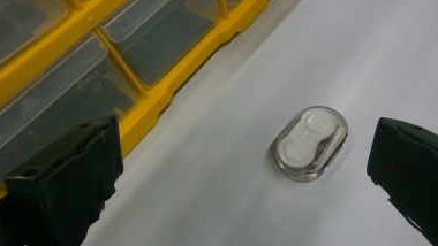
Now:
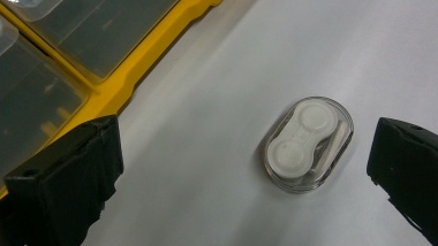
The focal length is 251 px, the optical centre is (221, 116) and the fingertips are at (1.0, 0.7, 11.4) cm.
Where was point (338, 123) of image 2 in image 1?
[336, 127]
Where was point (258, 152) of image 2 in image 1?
[272, 147]
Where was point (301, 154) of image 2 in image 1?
[305, 150]
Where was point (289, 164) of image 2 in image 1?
[295, 157]
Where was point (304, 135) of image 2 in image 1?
[308, 135]
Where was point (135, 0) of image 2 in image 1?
[179, 27]
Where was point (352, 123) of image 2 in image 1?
[347, 128]
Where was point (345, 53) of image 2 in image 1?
[346, 73]
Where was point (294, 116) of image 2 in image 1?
[301, 120]
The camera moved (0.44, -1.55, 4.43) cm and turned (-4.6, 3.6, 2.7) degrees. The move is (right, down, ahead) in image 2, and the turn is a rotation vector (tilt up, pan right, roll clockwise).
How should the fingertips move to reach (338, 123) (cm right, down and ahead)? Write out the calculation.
Match in image 1: (336, 127)
Lens distortion: small
Without the rotation = (336, 127) rotated by (4.6, -3.6, -2.7) degrees = (317, 102)
Parallax in x = 317 - 338 = -21 px
Pixels from centre = 317 - 221 = 96 px
Depth = (focal length * move right - pixels from centre * move ahead) / parallax = (251 * 0.44 - 96 * 4.43) / (-21) = (110.44 - 425.28) / (-21) = -314.84 / (-21) = 15.0 cm
Right of the camera = (x - centre x) * depth / focal length = (338 - 221) * 15.0 / 251 = 7.0 cm
Down from the camera = (y - centre y) * depth / focal length = (123 - 116) * 15.0 / 251 = 0.4 cm
Offset = (right, down, depth) - fingertips = (7.0, 0.4, 15.0) - (1.0, 0.7, 11.4) = (6.0, -0.3, 3.6) cm
Is that point where the fingertips would close? no
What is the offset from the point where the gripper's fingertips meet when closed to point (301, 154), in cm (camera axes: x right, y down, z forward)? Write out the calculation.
Match in image 1: (305, 150)
Lens distortion: small
Without the rotation = (305, 150) rotated by (4.6, -3.6, -2.7) degrees = (288, 126)
Parallax in y = 126 - 154 = -28 px
Pixels from centre = 126 - 116 = 10 px
Depth = (focal length * move down - pixels from centre * move ahead) / parallax = (251 * (-1.55) - 10 * 4.43) / (-28) = (-389.05 - 44.3) / (-28) = -433.35 / (-28) = 15.5 cm
Right of the camera = (x - centre x) * depth / focal length = (301 - 221) * 15.5 / 251 = 4.9 cm
Down from the camera = (y - centre y) * depth / focal length = (154 - 116) * 15.5 / 251 = 2.3 cm
Offset = (right, down, depth) - fingertips = (4.9, 2.3, 15.5) - (1.0, 0.7, 11.4) = (3.9, 1.6, 4.1) cm
Is that point where the fingertips would close? no
